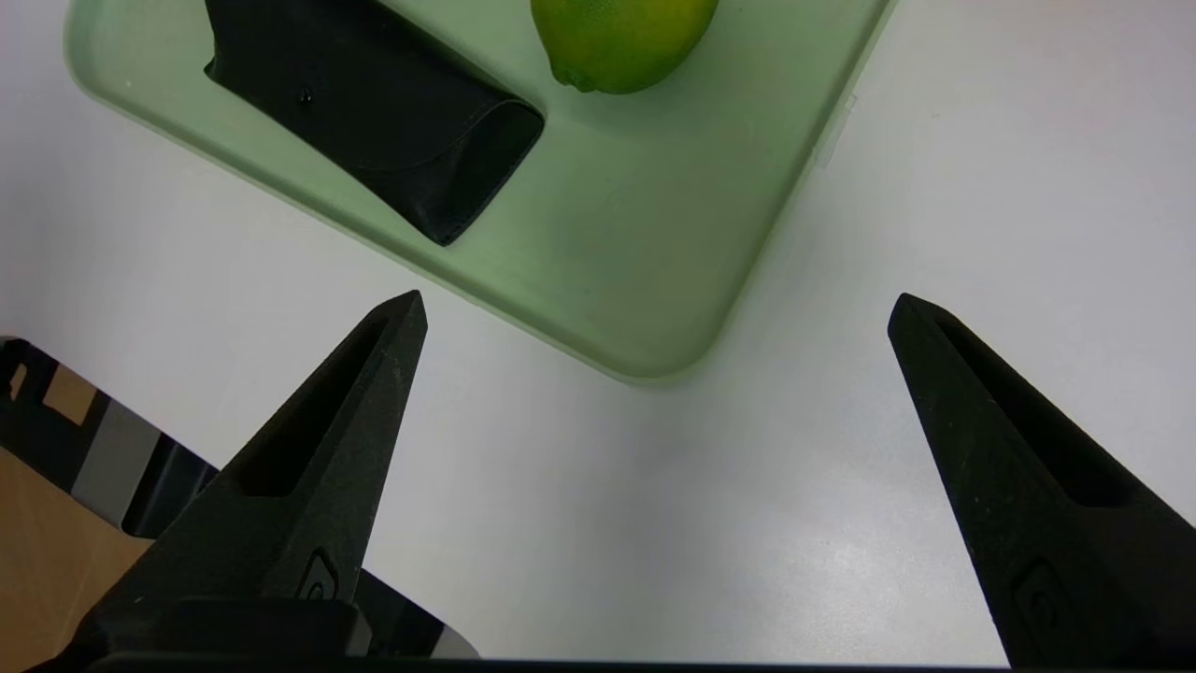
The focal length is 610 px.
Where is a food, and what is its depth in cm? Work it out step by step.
Position in the image: (620, 43)
Opposite edges: (545, 46), (693, 46)
Size in pixels = 693 - 545 = 148 px
Real size: about 5.4 cm
Depth = focal length * real size / size in pixels = 610 * 5.4 / 148 = 22.3 cm
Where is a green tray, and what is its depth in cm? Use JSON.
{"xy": [608, 250], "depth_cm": 25.8}
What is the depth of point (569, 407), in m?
0.263
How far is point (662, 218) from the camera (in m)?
0.253
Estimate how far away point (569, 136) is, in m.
0.262
